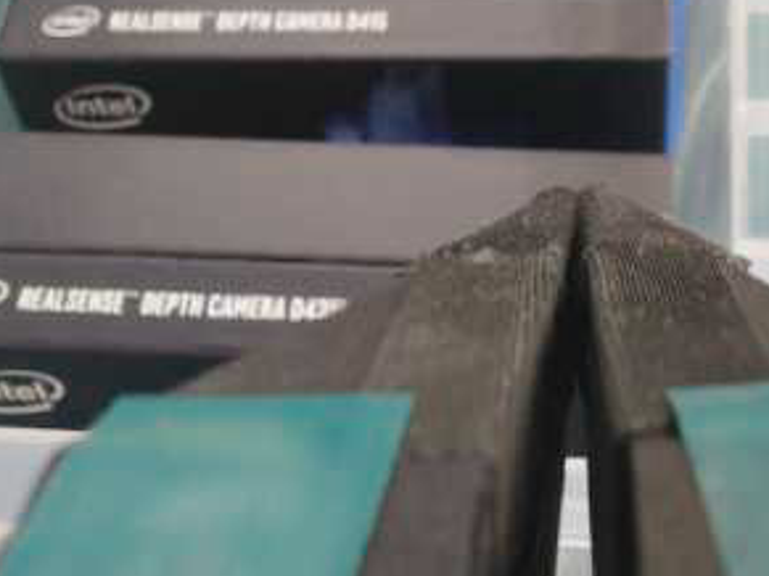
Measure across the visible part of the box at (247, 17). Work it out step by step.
Physical size ~ 14.3 cm
Opposite edges: (6, 17), (667, 17)
Size in pixels = 667 - 6 = 661 px
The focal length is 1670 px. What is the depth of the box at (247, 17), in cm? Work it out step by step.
Depth = focal length * physical size / size in pixels = 1670 * 14.3 / 661 = 36.1 cm
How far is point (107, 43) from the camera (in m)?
0.356
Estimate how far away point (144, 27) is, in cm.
35.9
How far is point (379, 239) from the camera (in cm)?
32.1
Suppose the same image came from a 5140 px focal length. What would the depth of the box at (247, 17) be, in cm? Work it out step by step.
Depth = focal length * physical size / size in pixels = 5140 * 14.3 / 661 = 111.2 cm
